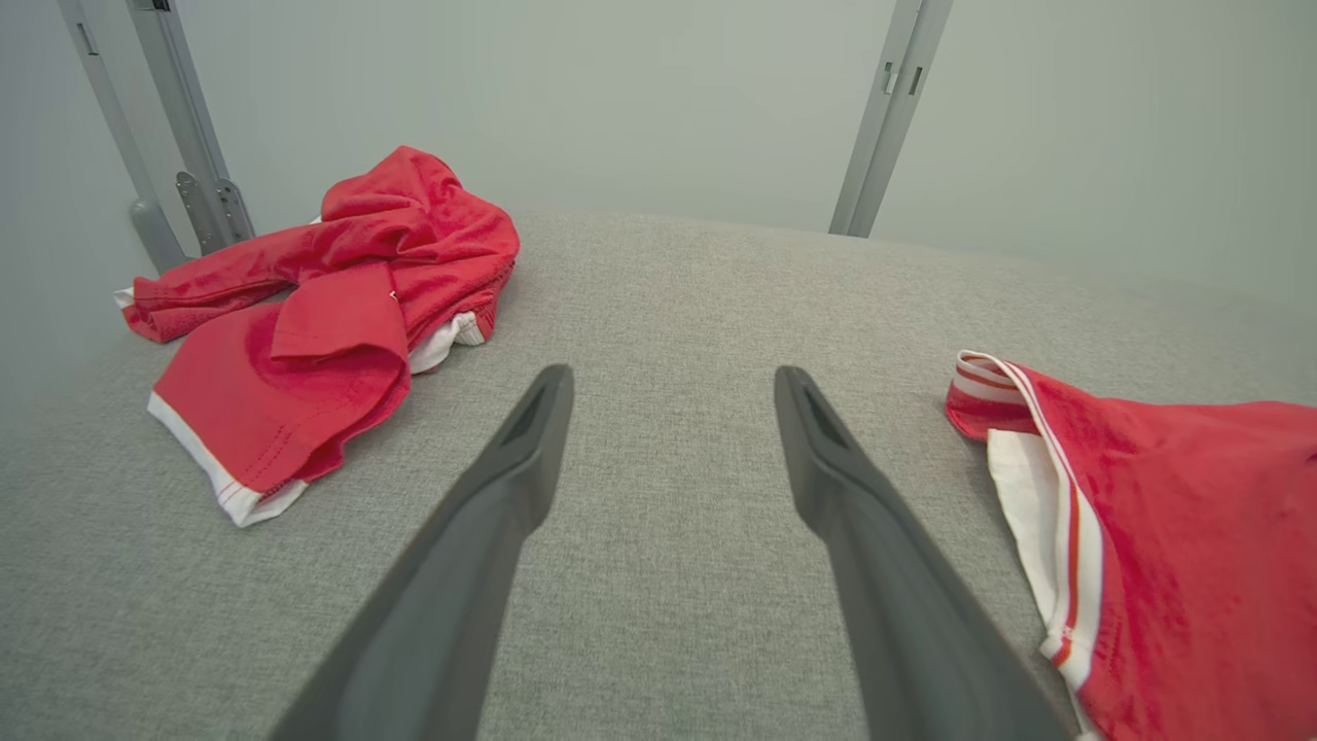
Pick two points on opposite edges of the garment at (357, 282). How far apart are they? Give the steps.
Physical size ≈ 18.7 cm
Edge pixels: (168, 427), (471, 196)
Size in the image = √((471 - 168)² + (427 - 196)²) = 381 px
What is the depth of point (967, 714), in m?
0.052
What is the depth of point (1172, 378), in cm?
30.3
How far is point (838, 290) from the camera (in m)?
0.350
